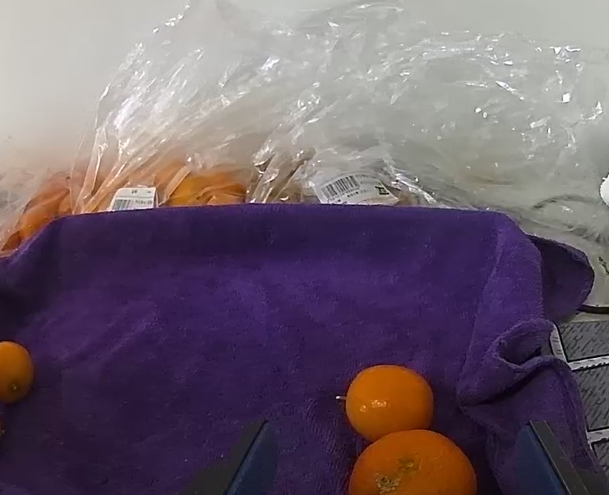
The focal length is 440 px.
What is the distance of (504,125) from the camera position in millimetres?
296

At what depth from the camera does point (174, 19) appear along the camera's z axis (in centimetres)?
28.9

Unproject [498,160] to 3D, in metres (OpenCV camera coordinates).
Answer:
(0.143, -0.070, 0.308)

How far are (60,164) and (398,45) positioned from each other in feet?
1.236

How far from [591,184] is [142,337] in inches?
12.89

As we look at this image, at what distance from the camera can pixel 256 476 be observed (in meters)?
0.090

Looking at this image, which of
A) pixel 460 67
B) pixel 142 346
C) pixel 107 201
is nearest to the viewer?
pixel 142 346

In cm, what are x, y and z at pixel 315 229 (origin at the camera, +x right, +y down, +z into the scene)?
(0.7, -1.0, 26.3)

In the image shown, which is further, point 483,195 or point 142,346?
point 483,195

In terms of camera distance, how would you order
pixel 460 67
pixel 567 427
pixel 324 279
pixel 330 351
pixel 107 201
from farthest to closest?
pixel 107 201, pixel 460 67, pixel 324 279, pixel 330 351, pixel 567 427

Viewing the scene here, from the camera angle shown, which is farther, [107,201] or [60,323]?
[107,201]

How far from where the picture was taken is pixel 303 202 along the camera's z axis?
0.288m

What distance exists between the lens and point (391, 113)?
313 mm

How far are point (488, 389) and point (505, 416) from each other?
0.013m

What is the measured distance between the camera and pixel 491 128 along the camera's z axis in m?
0.301

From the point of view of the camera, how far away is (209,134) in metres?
0.359

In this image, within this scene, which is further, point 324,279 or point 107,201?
point 107,201

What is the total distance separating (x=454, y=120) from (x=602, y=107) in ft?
0.397

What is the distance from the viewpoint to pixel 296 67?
0.338 meters

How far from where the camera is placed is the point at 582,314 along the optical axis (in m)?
0.203

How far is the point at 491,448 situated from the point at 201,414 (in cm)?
12.3

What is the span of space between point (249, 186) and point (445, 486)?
0.902 ft

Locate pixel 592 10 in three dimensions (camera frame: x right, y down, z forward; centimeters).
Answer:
(23.8, -22.8, 29.4)
